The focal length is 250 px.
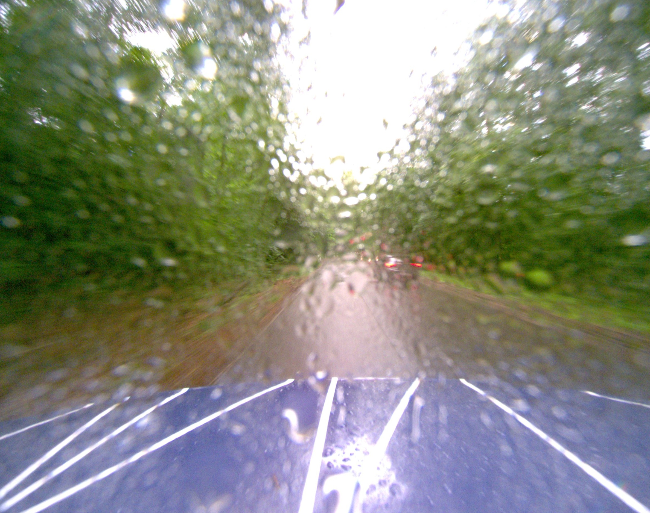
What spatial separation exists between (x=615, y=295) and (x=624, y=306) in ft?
6.93

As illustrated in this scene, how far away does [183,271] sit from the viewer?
958 cm

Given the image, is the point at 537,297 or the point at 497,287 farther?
the point at 497,287

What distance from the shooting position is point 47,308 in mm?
4452

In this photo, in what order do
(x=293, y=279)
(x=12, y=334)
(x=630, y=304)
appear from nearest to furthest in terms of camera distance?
(x=12, y=334) < (x=630, y=304) < (x=293, y=279)

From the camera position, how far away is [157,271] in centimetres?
709

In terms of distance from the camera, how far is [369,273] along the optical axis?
1924 cm

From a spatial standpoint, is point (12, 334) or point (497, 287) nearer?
point (12, 334)

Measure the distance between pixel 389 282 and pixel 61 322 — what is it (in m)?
9.77

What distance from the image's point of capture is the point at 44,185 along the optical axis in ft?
23.8

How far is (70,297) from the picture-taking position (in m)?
4.79

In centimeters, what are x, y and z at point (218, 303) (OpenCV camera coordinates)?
(-363, 160, 878)

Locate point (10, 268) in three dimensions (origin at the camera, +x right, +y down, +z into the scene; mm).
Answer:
(-5410, 199, 4542)

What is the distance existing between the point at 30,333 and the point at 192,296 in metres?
4.15

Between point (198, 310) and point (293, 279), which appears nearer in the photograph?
point (198, 310)

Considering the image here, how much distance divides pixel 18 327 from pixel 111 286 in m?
2.26

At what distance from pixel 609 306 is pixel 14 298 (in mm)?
13166

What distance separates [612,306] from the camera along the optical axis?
21.7 feet

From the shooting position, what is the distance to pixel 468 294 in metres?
9.32

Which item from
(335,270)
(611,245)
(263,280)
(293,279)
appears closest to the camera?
(611,245)

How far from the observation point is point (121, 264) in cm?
590

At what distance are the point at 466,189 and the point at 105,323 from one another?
46.0 ft

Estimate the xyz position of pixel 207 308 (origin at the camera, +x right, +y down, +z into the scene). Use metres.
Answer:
(-3.54, 1.59, 7.76)
